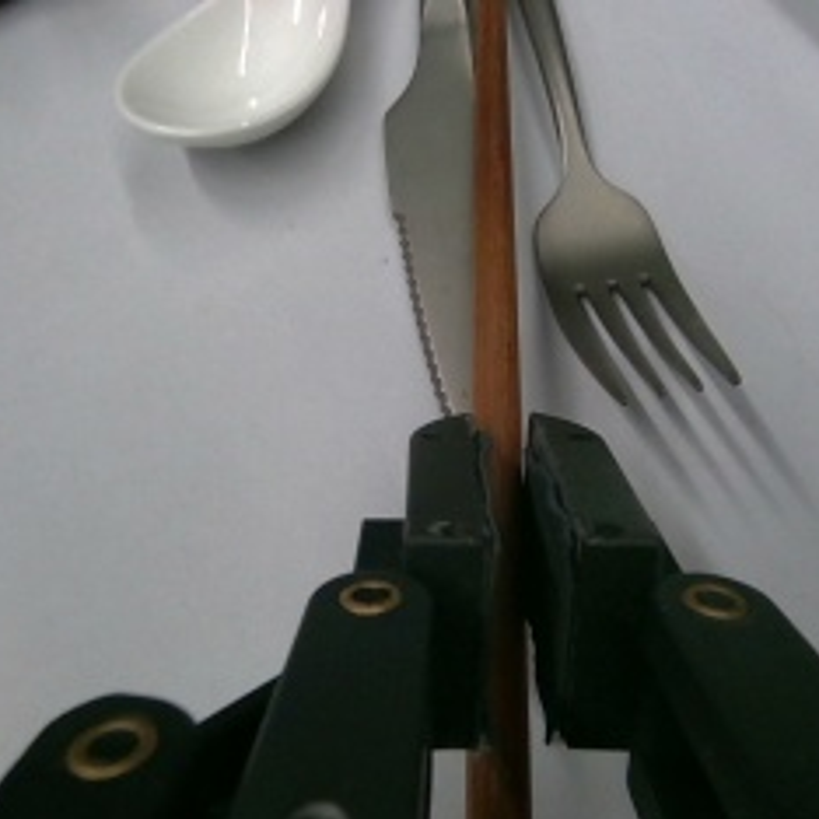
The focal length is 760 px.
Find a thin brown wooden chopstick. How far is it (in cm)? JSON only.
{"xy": [498, 400], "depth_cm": 9.4}
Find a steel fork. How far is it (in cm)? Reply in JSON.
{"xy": [607, 271], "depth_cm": 14.1}
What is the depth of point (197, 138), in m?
0.14
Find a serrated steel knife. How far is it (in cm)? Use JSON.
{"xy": [432, 113], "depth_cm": 15.9}
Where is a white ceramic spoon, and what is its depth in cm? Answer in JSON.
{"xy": [225, 78], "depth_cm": 15.9}
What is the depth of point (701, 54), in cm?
16.1
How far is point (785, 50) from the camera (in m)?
0.16
